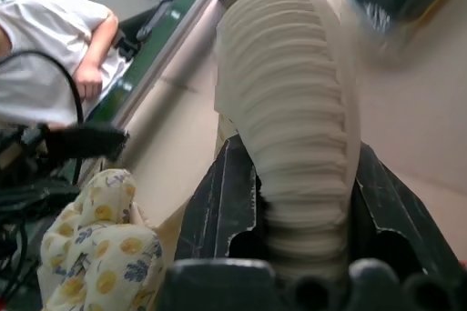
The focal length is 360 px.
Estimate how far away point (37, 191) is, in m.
0.211
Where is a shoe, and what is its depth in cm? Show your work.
Position in the image: (285, 87)
Edges: (240, 136), (359, 131)
Apparent size = sqrt((359 - 240)^2 + (136 - 131)^2) = 119 px
Physical size: about 2.3 cm
Distance = focal length * physical size / apparent size = 360 * 2.3 / 119 = 7.0 cm
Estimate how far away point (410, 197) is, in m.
0.065
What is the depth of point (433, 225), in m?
0.061
